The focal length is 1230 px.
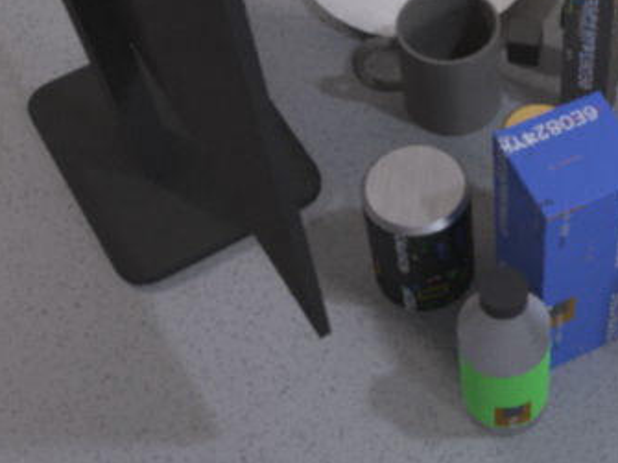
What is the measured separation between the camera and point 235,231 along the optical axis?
944 millimetres

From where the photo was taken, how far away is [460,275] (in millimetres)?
867

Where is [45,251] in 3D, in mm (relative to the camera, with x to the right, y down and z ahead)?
(-195, 16, 970)

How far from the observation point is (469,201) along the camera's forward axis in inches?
32.21

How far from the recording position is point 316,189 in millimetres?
956

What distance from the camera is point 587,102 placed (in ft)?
2.400

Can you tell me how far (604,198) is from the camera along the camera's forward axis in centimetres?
69.6

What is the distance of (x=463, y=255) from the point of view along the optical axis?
2.794 ft

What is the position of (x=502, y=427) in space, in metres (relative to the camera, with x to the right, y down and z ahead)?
(0.129, 0.131, 0.817)

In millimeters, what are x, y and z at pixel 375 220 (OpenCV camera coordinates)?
(44, -7, 815)

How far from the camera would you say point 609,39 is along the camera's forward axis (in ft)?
2.838

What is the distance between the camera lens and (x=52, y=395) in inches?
35.44
